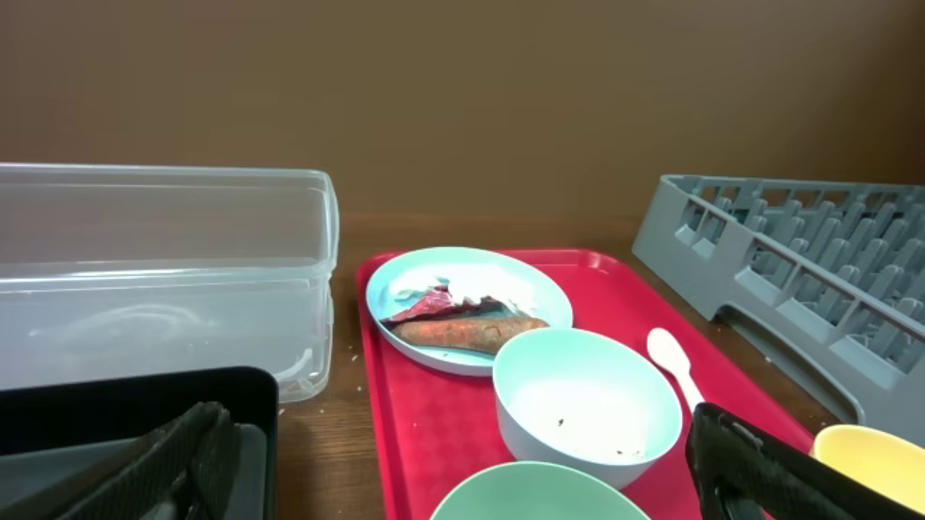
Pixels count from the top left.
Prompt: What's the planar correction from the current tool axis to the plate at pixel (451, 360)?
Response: 0.9 centimetres left, then 16.0 centimetres down.

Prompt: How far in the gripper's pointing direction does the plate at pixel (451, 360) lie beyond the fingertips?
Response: 22.7 centimetres forward.

